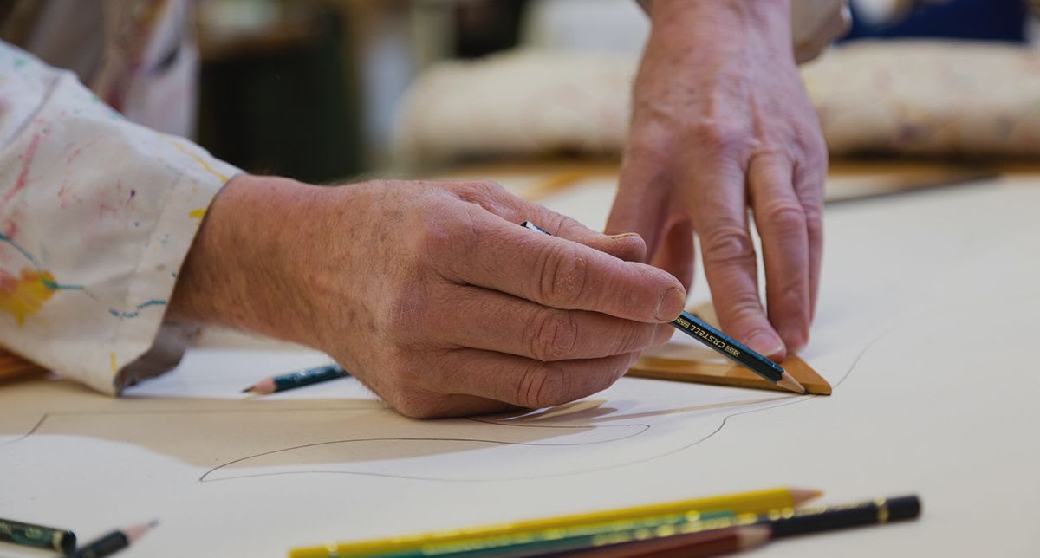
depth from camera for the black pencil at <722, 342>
The camera's distance to the black pencil at <722, 342> comes out to 53.5 cm.

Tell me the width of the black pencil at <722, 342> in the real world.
The real width of the black pencil at <722, 342> is roughly 0.6 cm.

